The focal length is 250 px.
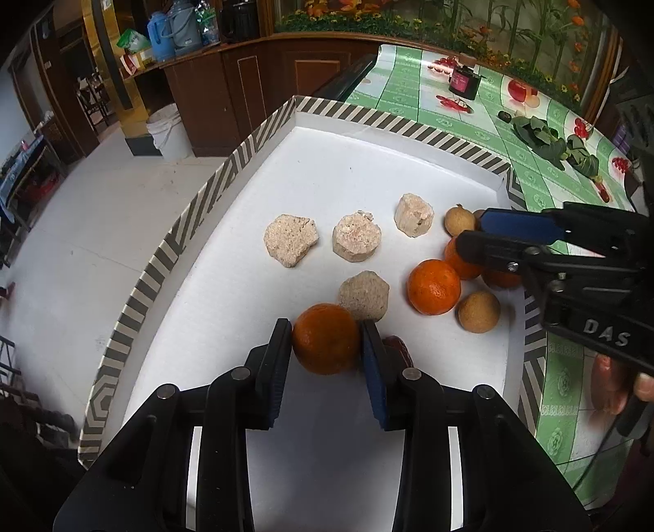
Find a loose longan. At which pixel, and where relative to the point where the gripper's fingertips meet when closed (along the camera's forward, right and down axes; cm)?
(478,311), offset (-0.5, 9.0, -0.9)

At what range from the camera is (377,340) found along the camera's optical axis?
10.2 cm

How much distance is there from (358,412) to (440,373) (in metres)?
0.05

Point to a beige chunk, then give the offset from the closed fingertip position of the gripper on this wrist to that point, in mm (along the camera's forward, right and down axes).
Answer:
(364,295), offset (1, 21, -20)

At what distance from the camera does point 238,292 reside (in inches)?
5.72

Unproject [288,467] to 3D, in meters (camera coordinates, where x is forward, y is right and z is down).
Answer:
(0.100, -0.018, 0.104)

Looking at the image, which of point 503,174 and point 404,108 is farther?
point 404,108

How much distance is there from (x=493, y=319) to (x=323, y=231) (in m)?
0.12

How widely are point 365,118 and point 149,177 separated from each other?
180.2 centimetres

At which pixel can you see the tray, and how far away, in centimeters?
(327,172), 19.9 centimeters

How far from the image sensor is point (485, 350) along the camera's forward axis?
0.13 m

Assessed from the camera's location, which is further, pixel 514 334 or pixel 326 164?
pixel 326 164

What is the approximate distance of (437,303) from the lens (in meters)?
0.13

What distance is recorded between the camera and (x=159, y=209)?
1.22m

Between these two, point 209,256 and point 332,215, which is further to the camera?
point 332,215

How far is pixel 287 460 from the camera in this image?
0.10 meters

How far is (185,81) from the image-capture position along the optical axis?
0.94 m

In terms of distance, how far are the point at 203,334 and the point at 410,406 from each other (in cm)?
11.6

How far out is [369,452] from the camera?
0.10 metres

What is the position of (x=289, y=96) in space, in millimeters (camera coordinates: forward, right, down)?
(1160, -191, -950)
